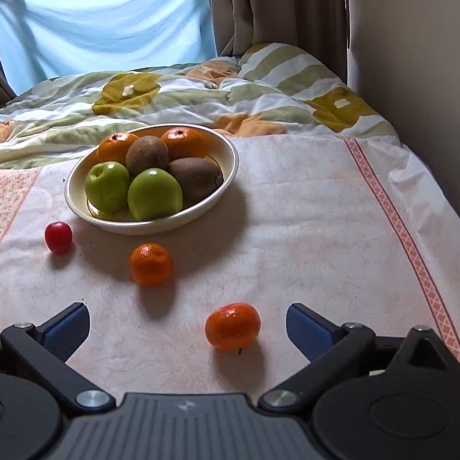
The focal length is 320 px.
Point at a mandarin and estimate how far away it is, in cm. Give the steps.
Position in the image: (151, 264)
Edge pixels: (128, 265), (173, 265)
Span in pixels = 173 − 128 = 45 px
Actual span ≈ 3.9 cm
Distance = focal length × actual span ÷ span in pixels = 320 × 3.9 ÷ 45 = 27.7 cm
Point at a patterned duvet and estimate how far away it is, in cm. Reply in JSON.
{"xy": [181, 91], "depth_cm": 91.2}
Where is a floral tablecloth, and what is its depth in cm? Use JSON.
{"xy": [330, 232], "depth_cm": 29.6}
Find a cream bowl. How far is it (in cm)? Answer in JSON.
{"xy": [226, 181], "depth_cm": 31.8}
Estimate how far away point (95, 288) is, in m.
0.288
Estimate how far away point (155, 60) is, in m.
1.462
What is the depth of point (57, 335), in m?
0.097
